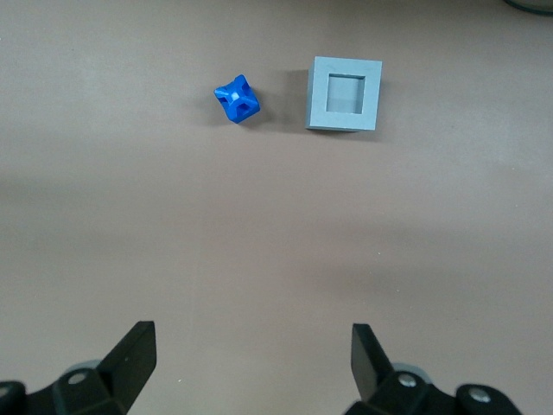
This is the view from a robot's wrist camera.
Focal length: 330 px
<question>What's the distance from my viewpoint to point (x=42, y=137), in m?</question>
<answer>~0.516 metres</answer>
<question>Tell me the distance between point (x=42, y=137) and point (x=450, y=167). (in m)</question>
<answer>~0.658 metres</answer>
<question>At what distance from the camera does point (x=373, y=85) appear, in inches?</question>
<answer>~17.7 inches</answer>
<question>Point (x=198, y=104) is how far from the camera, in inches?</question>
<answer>~20.4 inches</answer>
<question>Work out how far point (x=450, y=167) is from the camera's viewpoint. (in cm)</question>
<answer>~55.2 centimetres</answer>
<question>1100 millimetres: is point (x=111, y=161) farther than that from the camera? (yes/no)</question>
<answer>no</answer>
